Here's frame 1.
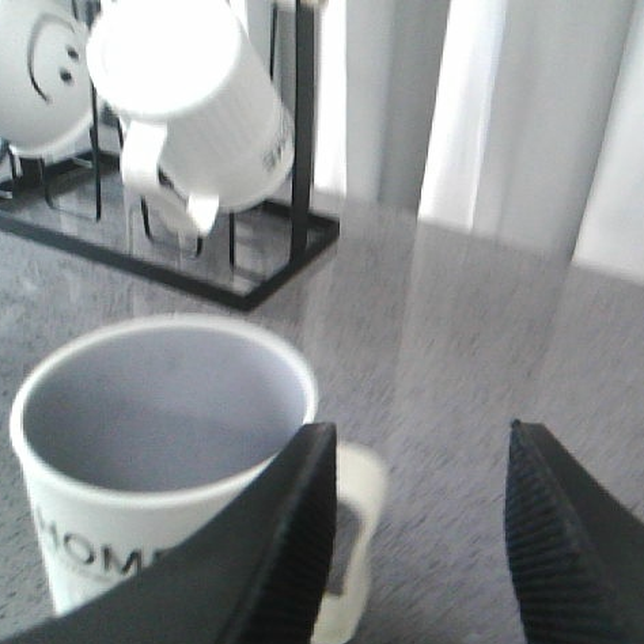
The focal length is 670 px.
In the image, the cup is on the left.
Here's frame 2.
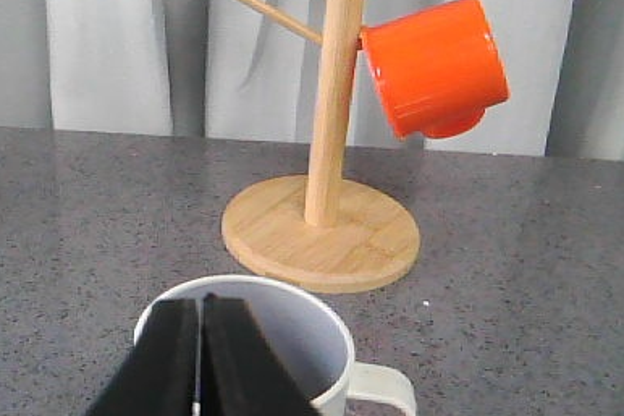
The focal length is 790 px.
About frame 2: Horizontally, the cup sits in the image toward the right.
